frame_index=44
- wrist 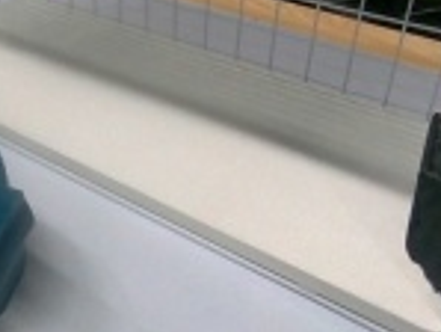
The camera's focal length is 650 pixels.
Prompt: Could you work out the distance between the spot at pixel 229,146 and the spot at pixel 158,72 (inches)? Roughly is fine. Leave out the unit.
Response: 4

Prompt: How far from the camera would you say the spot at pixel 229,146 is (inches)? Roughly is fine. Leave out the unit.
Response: 14

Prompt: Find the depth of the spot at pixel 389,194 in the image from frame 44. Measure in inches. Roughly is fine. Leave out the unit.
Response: 13

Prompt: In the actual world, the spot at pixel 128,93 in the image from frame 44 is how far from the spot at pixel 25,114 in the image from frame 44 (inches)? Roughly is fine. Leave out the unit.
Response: 3

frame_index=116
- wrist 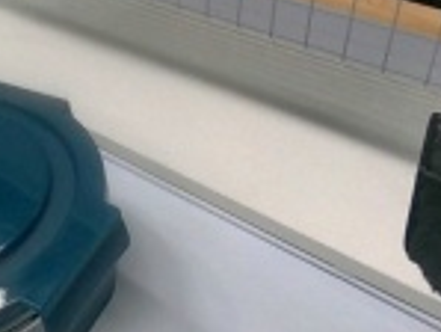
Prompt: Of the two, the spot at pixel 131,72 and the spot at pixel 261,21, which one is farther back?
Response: spot at pixel 261,21

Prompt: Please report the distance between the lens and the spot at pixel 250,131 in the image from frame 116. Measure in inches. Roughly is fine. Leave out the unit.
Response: 14

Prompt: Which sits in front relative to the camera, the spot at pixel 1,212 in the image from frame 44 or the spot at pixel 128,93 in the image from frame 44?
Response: spot at pixel 1,212 in the image from frame 44

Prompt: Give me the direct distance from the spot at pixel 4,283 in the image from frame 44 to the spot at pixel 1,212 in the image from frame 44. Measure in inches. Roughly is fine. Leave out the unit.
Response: 1

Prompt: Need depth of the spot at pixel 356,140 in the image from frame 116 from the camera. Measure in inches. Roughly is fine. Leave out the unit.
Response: 14

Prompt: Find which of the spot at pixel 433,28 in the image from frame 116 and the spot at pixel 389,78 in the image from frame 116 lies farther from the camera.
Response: spot at pixel 433,28 in the image from frame 116

